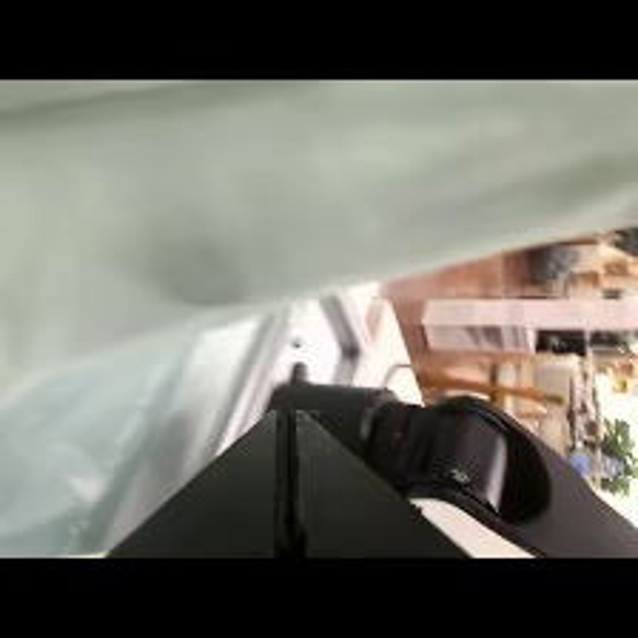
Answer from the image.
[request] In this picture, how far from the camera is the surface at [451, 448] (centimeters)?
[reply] 38.7cm
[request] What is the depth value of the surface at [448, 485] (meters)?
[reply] 0.366m
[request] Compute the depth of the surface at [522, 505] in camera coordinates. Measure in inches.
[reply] 15.0in
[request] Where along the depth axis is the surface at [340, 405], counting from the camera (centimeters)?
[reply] 41.4cm
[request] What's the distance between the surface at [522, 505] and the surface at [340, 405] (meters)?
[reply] 0.117m
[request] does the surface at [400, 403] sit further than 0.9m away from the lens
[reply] No
